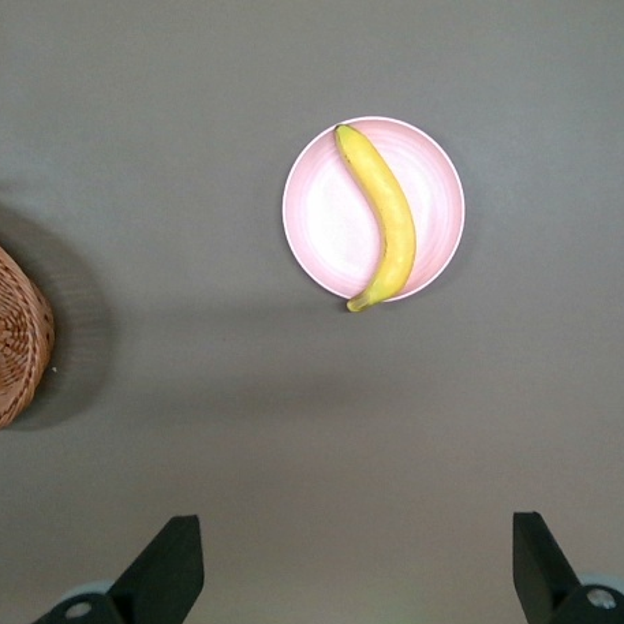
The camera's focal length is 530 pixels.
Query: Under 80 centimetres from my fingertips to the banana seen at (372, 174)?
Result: yes
